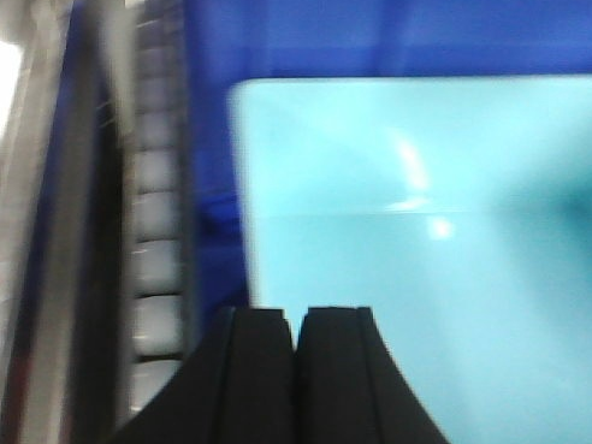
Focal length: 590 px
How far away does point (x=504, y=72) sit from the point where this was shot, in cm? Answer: Roughly 30.0 centimeters.
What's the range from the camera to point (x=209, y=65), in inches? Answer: Roughly 11.4 inches.
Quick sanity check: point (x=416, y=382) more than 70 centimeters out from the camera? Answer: Nope.
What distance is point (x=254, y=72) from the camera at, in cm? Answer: Roughly 29.2 centimeters.
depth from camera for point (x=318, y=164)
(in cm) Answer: Roughly 32.6 centimeters.
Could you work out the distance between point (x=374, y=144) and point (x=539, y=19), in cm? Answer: Roughly 10.0 centimeters.
